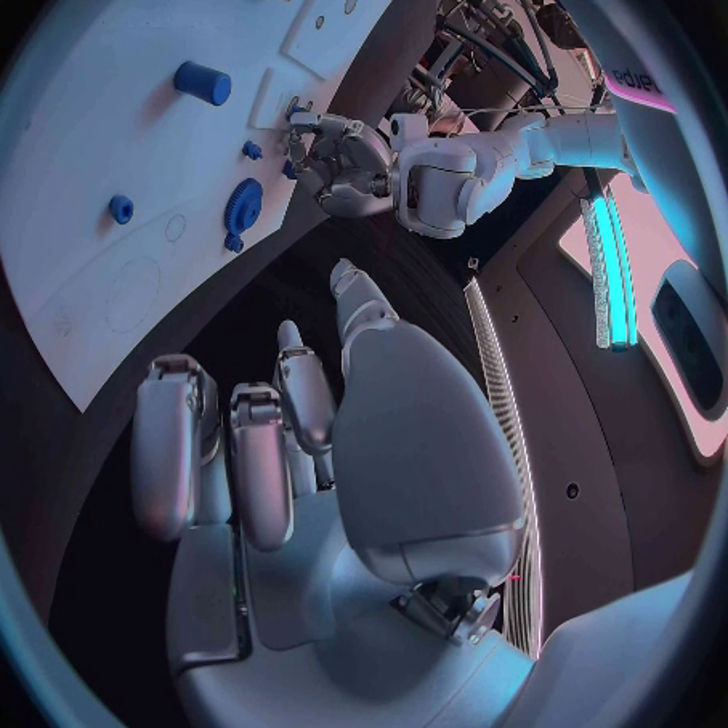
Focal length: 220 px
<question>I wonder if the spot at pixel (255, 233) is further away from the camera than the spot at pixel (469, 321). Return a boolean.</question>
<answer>False</answer>
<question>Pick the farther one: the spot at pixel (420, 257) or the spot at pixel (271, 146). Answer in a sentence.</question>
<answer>Comparing the spot at pixel (271, 146) and the spot at pixel (420, 257), the more distant object is the spot at pixel (420, 257).</answer>
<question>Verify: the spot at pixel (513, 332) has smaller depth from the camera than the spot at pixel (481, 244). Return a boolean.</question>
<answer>True</answer>
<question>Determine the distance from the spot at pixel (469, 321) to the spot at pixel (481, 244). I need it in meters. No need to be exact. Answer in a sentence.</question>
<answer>The distance from the spot at pixel (469, 321) to the spot at pixel (481, 244) is 0.9 m.</answer>
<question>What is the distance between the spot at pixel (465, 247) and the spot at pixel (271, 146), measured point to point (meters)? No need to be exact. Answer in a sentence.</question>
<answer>Taking depth into account, the spot at pixel (465, 247) and the spot at pixel (271, 146) are 2.8 m apart.</answer>
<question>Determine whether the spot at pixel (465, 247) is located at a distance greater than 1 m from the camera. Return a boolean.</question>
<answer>True</answer>
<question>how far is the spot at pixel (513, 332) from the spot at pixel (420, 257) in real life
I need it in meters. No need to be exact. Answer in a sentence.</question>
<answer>Between the spot at pixel (420, 257) and the spot at pixel (513, 332), the distance is 1.2 m.</answer>
